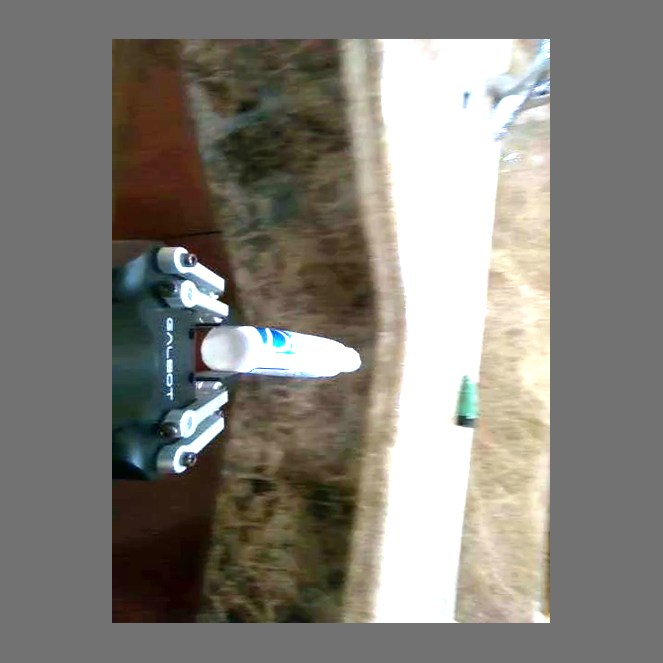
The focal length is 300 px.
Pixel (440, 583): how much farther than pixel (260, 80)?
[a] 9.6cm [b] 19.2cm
[b]
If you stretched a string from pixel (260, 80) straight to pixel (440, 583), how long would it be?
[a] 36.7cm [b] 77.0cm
[b]
